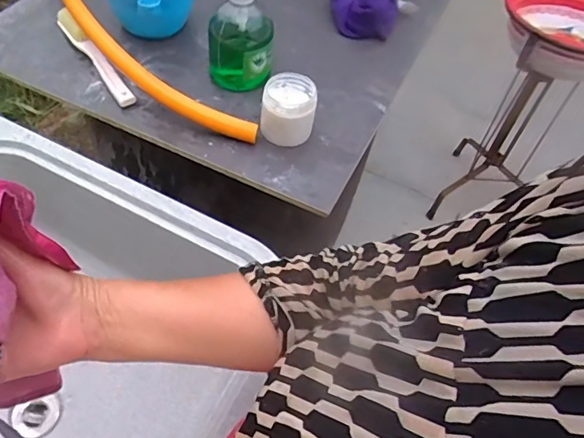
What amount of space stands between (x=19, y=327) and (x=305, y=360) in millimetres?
204

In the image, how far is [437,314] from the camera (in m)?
0.23

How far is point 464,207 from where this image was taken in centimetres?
191.4

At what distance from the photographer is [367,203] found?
5.818ft

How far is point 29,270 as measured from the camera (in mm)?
337

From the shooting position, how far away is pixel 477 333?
0.21 meters

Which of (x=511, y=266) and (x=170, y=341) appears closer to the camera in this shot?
(x=511, y=266)

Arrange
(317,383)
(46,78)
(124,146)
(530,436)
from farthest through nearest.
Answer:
(124,146)
(46,78)
(317,383)
(530,436)

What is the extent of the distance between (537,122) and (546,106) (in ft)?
0.26

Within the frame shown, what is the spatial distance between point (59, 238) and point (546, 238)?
2.205 feet

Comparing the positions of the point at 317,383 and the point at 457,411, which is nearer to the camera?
the point at 457,411

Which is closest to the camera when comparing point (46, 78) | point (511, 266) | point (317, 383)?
point (511, 266)

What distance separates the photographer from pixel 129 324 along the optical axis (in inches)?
13.91

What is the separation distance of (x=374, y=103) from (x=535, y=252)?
52.5 cm

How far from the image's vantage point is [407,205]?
1808 mm

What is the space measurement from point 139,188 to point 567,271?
0.51 m

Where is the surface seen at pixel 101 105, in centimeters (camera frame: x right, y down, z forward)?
(-25.1, -15.0, 63.8)

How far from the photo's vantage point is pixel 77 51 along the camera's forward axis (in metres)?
0.71

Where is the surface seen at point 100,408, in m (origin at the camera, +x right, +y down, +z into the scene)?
(-0.252, 0.249, 0.637)

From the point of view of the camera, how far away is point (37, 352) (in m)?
0.33

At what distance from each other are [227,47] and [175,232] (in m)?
0.25

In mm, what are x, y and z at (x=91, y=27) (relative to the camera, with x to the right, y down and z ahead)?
(-275, -262, 661)

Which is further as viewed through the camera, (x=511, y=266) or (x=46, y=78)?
(x=46, y=78)
